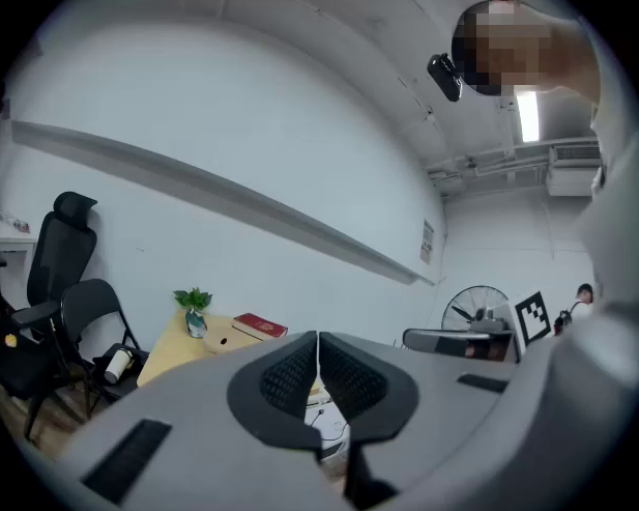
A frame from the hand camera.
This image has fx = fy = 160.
Which of the two, pixel [190, 287] or pixel [289, 288], is further from the camera?

pixel [289, 288]

How much distance separates the camera from pixel [317, 289]? In centimeters, please.

120.9 centimetres

So how far away from us is pixel [226, 243] in this picture? In centimeters, please.

86.7 centimetres

So is pixel [378, 294] further from the camera than 200 centimetres, would you say? Return a boolean.

false

